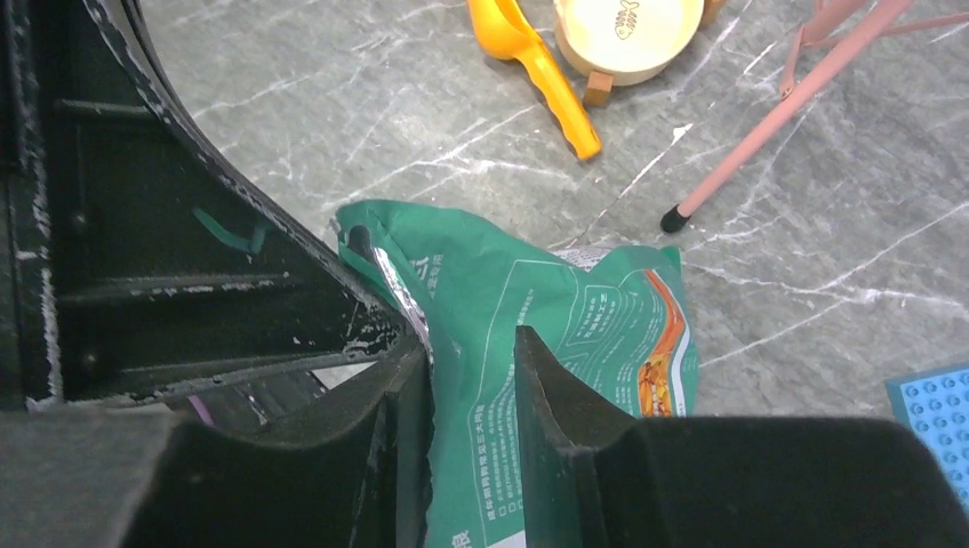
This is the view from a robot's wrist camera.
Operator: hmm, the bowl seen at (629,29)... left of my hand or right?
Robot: right
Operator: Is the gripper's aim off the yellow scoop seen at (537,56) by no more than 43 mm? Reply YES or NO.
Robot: NO
